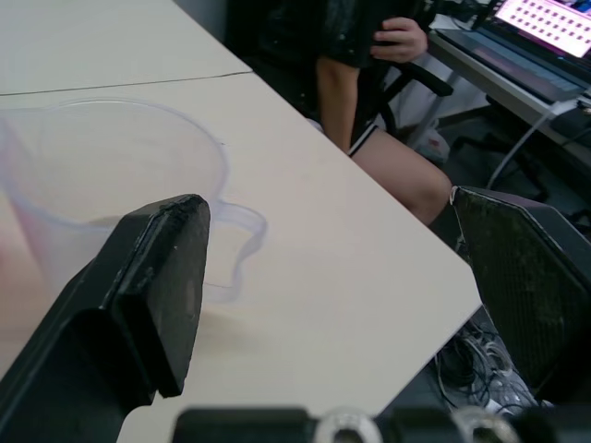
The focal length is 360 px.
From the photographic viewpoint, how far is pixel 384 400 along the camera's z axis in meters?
0.22

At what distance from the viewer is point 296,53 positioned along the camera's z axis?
873 mm

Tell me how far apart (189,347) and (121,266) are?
2.6cm

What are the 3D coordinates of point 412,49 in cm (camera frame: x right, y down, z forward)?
(25.3, -36.8, 78.1)

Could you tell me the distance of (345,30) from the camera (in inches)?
30.69

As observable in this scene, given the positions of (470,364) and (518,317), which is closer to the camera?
(518,317)

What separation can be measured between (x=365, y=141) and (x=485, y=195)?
0.82m

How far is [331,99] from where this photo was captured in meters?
0.84

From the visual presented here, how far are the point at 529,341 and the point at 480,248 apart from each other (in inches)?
0.95

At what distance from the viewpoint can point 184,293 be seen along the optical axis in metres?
0.07

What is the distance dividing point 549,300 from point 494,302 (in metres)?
0.02

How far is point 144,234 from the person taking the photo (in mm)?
67

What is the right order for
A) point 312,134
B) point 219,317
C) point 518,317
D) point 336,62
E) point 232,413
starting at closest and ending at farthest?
point 232,413 → point 518,317 → point 219,317 → point 312,134 → point 336,62

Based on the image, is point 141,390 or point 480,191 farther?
point 480,191

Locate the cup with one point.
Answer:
(102, 185)

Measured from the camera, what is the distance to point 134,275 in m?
0.06

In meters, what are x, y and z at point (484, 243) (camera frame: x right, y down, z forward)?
(0.044, 0.006, 0.083)

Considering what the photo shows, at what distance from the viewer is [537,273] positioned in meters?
0.07
